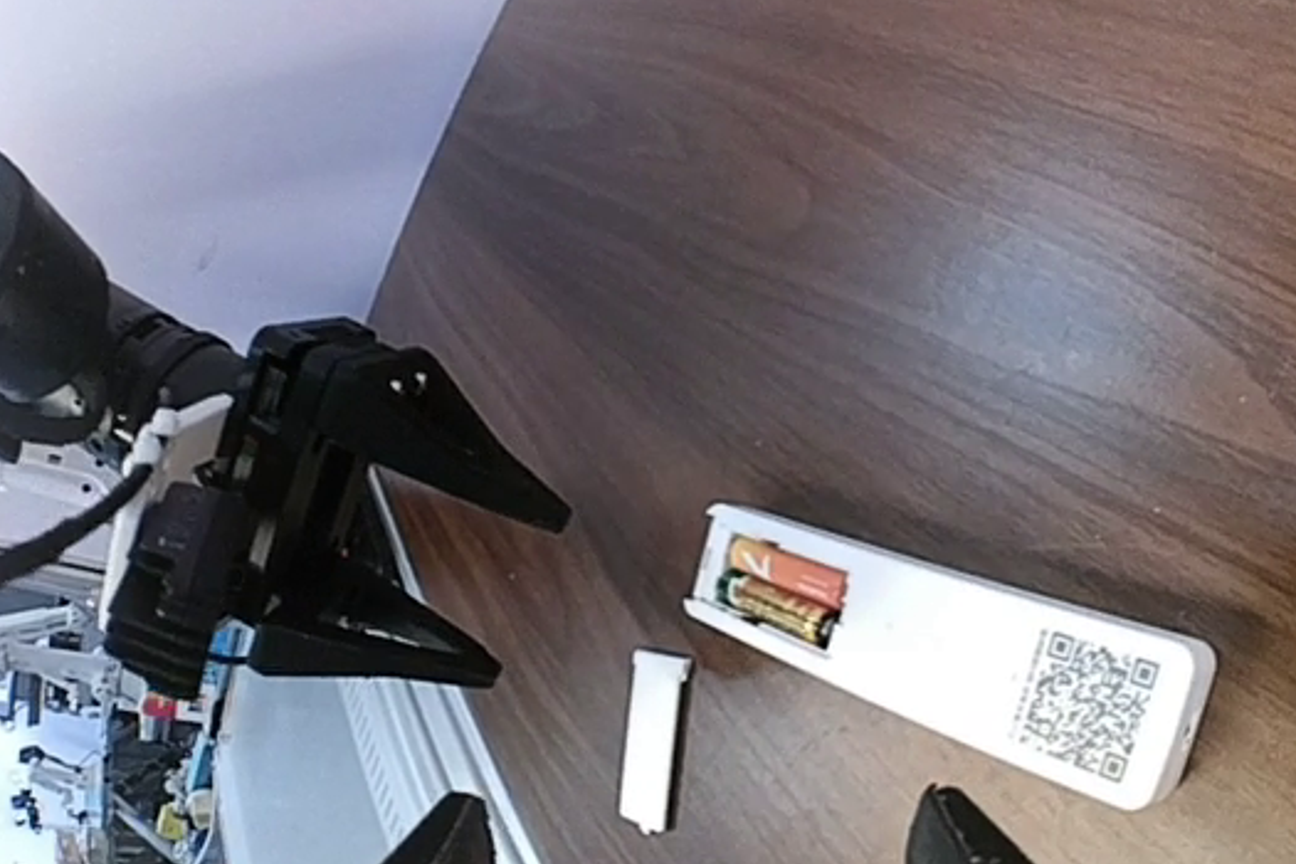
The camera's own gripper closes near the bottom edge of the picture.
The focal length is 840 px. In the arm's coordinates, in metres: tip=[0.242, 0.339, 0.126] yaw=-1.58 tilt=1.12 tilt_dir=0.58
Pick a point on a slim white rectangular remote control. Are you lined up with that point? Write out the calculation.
Slim white rectangular remote control: at (1084, 697)
Where the gripper would land if lowered vertically: (1051, 778)
Offset right in the image: about 0.009 m
Offset up in the image: about 0.016 m
Image right, in the arm's axes = (cos(yaw), sin(yaw)) = (cos(-1.58), sin(-1.58)) = (-0.009, -1.000)
Image up, in the arm's axes = (-sin(yaw), cos(yaw)) = (1.000, -0.009)
Move = offset right * image right + offset up * image up = 0.009 * (-0.009, -1.000) + 0.016 * (1.000, -0.009) = (0.016, -0.009) m
New position = tip + move = (0.242, 0.339) + (0.016, -0.009) = (0.258, 0.330) m
Distance to move = sqrt(0.016^2 + (-0.009)^2) = 0.018 m
Lined up (within 0.02 m)? 0.018 < 0.02, so yes
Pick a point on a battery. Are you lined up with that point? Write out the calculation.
Battery: at (793, 615)
Where the gripper would land if lowered vertically: (1051, 778)
Offset right in the image: about -0.069 m
Offset up in the image: about 0.046 m
Image right, in the arm's axes = (cos(yaw), sin(yaw)) = (cos(-1.58), sin(-1.58)) = (-0.009, -1.000)
Image up, in the arm's axes = (-sin(yaw), cos(yaw)) = (1.000, -0.009)
Move = offset right * image right + offset up * image up = -0.069 * (-0.009, -1.000) + 0.046 * (1.000, -0.009) = (0.047, 0.069) m
New position = tip + move = (0.242, 0.339) + (0.047, 0.069) = (0.289, 0.408) m
Distance to move = sqrt(0.047^2 + 0.069^2) = 0.083 m
Lined up (within 0.02 m)? 0.083 >= 0.02, so no
